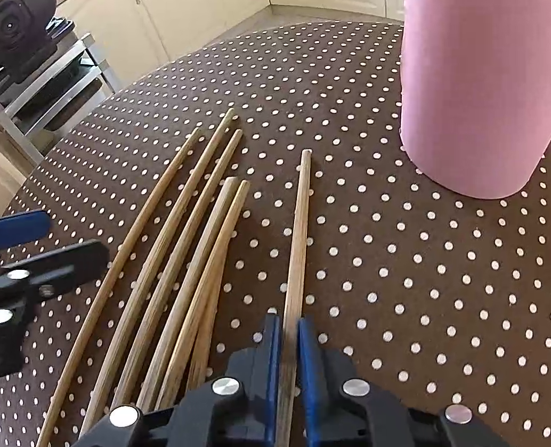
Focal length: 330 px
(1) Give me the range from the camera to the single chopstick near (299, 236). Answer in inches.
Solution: I'd estimate 5.7 in.
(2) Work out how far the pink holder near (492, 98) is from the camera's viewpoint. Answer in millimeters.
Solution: 97 mm from the camera.
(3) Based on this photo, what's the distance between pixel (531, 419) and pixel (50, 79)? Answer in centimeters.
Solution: Just about 94.6 cm.
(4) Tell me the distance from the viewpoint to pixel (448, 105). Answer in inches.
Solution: I'd say 4.6 in.
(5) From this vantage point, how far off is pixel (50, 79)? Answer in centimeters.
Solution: Pixel (50, 79) sits about 61.2 cm away.
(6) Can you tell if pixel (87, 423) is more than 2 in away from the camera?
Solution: yep
